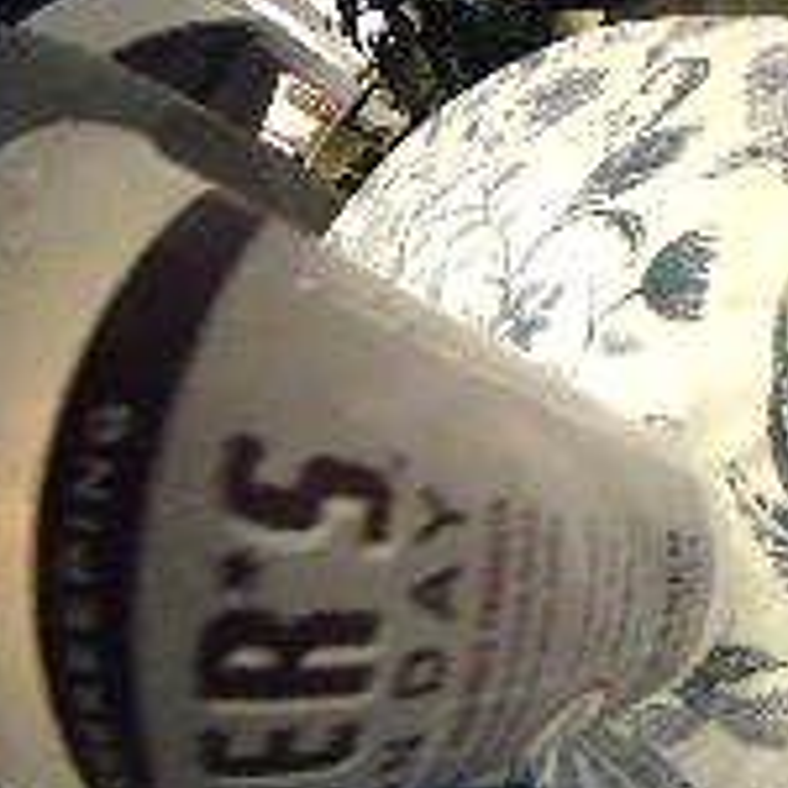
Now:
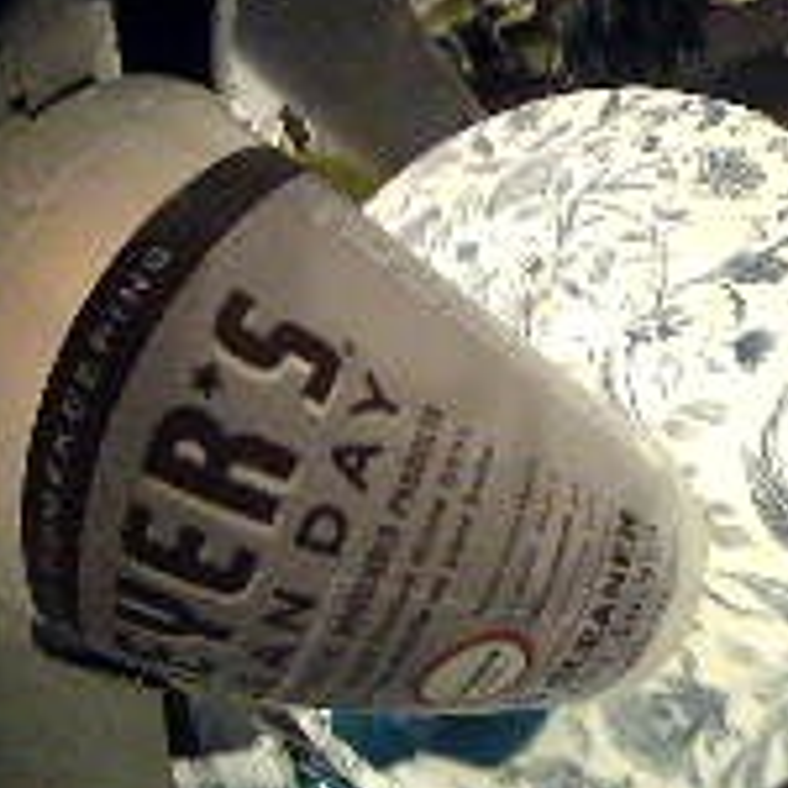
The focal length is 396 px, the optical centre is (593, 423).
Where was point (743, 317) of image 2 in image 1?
[642, 238]
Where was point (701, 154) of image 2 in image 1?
[524, 101]
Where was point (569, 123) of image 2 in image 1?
[401, 169]
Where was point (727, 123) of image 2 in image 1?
[551, 58]
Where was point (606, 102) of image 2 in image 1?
[431, 128]
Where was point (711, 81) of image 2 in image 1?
hidden
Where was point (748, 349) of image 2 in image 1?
[669, 282]
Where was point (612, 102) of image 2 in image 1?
[436, 124]
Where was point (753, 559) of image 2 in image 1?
out of view
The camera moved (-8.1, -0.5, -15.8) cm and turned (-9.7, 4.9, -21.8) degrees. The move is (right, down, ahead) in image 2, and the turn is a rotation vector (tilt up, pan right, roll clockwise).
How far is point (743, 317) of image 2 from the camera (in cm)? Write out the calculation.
Match in image 1: (642, 238)
Lens distortion: too large to triangulate
Depth by eye ≈ 29.6 cm
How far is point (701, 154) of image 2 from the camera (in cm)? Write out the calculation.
Match in image 1: (524, 101)
Lens distortion: too large to triangulate
Depth by eye ≈ 36.0 cm
